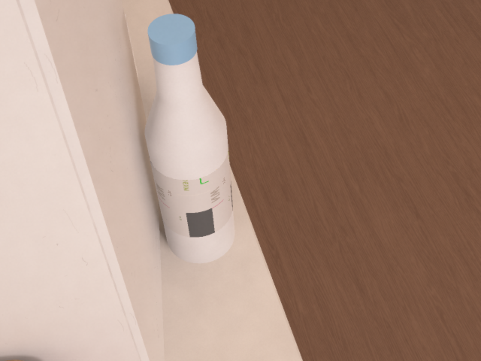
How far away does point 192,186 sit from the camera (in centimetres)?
54.1

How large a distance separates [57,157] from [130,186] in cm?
16.1

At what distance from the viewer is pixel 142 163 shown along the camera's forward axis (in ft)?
1.83

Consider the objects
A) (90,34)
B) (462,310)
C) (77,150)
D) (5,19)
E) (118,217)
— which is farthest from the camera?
(462,310)

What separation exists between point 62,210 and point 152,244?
23.9 centimetres

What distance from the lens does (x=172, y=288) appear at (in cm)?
61.1

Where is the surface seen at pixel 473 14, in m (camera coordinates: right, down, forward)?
(0.618, -0.440, 1.943)

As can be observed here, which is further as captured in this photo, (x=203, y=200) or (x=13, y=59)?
(x=203, y=200)

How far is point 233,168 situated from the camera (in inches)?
64.89

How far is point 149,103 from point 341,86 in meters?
1.12

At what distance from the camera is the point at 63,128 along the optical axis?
0.30m

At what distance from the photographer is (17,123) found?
0.941 feet

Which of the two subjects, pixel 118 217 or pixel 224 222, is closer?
pixel 118 217

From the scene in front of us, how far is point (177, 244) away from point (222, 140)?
0.410 ft

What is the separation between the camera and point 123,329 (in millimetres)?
428

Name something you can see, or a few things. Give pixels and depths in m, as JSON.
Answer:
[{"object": "bottle", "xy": [188, 147], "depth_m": 0.512}]

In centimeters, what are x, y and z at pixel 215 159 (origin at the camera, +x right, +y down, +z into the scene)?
(-1.8, -1.5, 53.1)

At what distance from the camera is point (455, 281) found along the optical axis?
144.9cm
